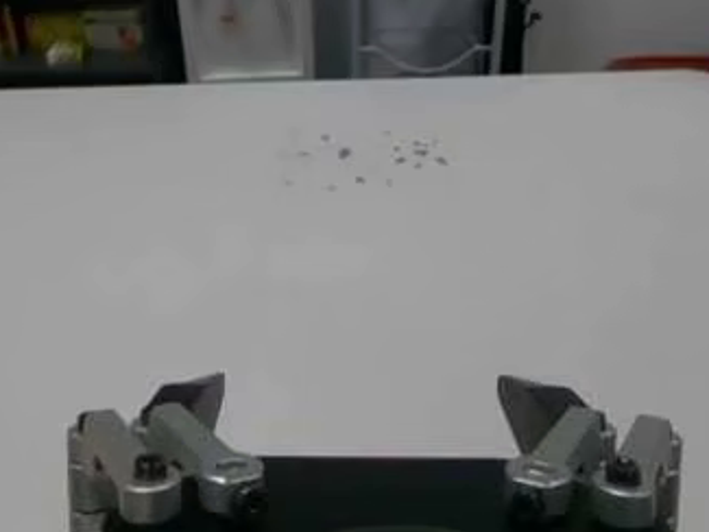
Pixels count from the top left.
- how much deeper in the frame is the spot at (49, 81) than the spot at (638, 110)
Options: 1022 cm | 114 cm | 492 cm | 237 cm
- 114 cm
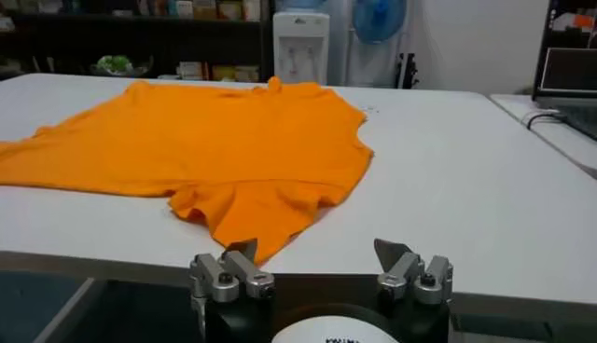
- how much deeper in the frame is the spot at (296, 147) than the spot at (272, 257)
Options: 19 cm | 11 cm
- 19 cm
